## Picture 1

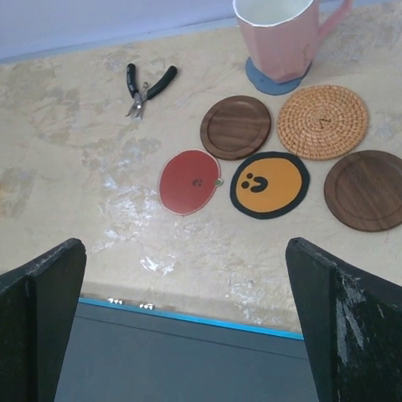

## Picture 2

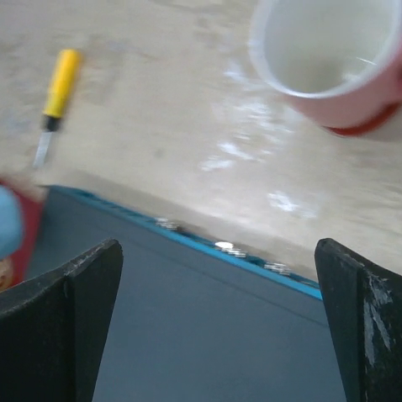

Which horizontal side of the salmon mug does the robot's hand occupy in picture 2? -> left
